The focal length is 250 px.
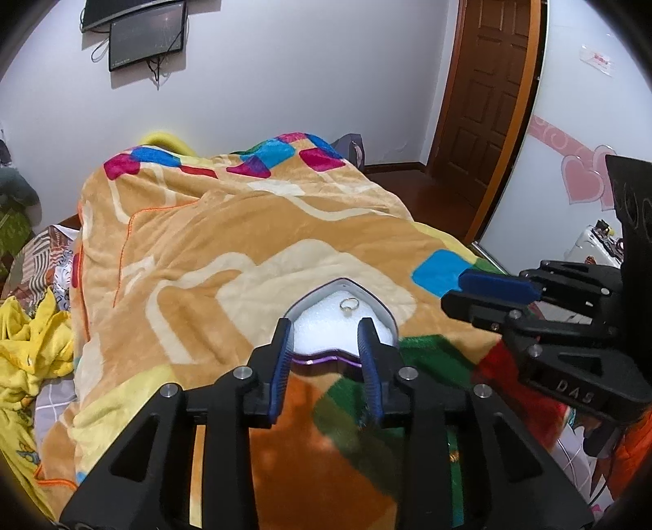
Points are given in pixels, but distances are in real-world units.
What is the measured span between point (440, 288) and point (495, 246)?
1.105 metres

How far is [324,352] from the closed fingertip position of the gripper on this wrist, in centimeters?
6.3

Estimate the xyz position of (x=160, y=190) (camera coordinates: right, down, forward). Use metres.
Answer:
(-0.348, -0.153, 0.427)

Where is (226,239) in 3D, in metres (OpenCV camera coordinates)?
(-0.125, -0.029, 0.295)

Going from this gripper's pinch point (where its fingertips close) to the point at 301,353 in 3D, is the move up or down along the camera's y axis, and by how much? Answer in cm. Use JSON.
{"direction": "down", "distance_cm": 3.5}

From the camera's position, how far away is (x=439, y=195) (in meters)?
1.822

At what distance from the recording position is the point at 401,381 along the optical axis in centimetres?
7.0

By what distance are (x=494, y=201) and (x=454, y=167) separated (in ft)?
3.064

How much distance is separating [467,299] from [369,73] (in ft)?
5.734

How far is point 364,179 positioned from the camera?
680mm

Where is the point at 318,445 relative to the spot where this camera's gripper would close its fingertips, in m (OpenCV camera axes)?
(-0.005, 0.092, 0.010)

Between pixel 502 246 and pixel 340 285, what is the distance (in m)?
1.190

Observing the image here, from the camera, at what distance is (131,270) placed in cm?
32.4

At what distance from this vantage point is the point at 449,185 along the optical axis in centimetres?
187.5

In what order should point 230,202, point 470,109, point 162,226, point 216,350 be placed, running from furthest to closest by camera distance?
point 470,109 → point 162,226 → point 230,202 → point 216,350

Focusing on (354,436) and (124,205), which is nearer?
(354,436)

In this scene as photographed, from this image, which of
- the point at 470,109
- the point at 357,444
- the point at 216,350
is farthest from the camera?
the point at 470,109

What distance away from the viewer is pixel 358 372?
0.190 meters

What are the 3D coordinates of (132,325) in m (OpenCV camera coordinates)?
(-0.215, 0.069, 0.209)

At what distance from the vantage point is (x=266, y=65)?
1.015 metres

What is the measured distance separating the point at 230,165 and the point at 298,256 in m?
0.538

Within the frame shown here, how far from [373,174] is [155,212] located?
1808 mm

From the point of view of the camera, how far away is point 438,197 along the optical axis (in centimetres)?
178.7

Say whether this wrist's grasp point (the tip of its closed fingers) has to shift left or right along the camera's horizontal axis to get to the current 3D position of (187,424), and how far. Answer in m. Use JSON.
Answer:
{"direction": "left", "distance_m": 0.044}

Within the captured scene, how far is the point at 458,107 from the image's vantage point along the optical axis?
1496 mm

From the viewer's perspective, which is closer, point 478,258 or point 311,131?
point 478,258
